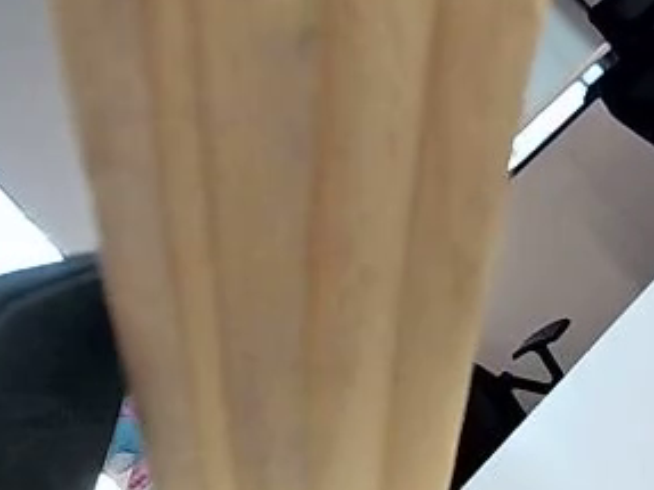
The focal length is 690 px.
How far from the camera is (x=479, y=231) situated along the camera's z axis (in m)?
0.065

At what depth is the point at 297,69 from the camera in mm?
53

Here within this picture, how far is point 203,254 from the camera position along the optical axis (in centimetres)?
6.4

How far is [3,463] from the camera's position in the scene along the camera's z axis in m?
0.065

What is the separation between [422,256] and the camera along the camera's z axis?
6.5 centimetres

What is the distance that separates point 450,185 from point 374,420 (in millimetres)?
30

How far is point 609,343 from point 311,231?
83.5cm

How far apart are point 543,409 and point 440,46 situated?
0.825m

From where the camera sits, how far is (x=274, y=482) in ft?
0.261

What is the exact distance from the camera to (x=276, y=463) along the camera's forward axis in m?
0.078

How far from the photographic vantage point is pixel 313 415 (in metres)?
0.075

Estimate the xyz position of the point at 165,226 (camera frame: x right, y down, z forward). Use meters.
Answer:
(-0.014, -0.002, 0.063)

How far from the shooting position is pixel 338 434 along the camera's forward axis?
0.077 m

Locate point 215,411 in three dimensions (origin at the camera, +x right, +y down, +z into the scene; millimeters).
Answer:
(-11, 17, 74)

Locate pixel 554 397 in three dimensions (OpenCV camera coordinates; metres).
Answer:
(0.275, 0.185, 0.809)

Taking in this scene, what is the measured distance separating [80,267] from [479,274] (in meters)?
0.042

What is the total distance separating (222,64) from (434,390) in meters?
0.043

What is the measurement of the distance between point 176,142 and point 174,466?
3.9 centimetres
